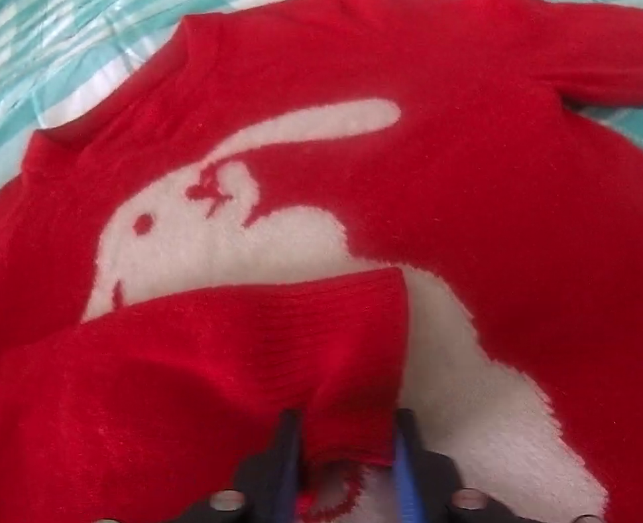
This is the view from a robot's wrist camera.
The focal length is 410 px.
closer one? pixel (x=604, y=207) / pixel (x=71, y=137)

pixel (x=604, y=207)

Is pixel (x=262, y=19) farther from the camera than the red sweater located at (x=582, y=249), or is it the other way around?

pixel (x=262, y=19)

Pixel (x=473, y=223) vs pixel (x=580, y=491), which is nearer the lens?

pixel (x=580, y=491)

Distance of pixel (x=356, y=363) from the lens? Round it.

0.10 metres

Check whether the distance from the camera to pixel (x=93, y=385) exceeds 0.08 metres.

yes

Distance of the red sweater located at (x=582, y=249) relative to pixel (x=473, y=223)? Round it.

0.04 metres

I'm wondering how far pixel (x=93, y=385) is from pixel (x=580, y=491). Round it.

0.15 metres

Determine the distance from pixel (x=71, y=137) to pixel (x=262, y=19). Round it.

0.14 metres

